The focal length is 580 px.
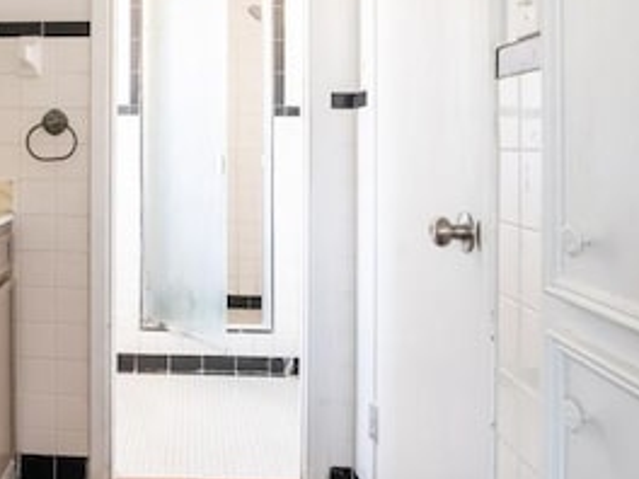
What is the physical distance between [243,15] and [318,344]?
2.02 metres

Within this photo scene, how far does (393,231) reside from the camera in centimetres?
157

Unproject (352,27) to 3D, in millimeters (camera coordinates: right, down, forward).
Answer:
(90, -672, 1854)

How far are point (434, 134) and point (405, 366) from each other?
567mm

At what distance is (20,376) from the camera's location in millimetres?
1779

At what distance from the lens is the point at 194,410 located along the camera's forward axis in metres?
2.58

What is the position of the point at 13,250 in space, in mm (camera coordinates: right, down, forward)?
(-978, 46, 1708)

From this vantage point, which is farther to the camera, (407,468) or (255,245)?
(255,245)

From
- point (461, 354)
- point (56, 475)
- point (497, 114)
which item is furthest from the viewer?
point (56, 475)

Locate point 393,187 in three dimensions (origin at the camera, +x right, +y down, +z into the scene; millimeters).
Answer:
(159, -141, 1549)

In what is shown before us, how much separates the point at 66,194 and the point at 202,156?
1361 millimetres

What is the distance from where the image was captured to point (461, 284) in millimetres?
1226

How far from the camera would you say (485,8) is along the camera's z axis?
1.03 meters

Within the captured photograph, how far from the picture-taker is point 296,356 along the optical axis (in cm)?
306

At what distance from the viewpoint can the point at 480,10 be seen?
41.6 inches

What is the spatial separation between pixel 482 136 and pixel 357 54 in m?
0.88

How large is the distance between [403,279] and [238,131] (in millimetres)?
1970

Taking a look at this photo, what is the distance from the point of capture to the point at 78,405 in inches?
72.0

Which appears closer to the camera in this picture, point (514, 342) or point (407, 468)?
point (514, 342)

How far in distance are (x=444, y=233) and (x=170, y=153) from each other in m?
2.14

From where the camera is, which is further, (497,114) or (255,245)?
(255,245)

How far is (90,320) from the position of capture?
180 cm

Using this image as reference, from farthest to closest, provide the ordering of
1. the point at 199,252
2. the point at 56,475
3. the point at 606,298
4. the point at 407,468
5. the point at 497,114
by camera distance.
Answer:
the point at 199,252 > the point at 56,475 > the point at 407,468 > the point at 497,114 > the point at 606,298
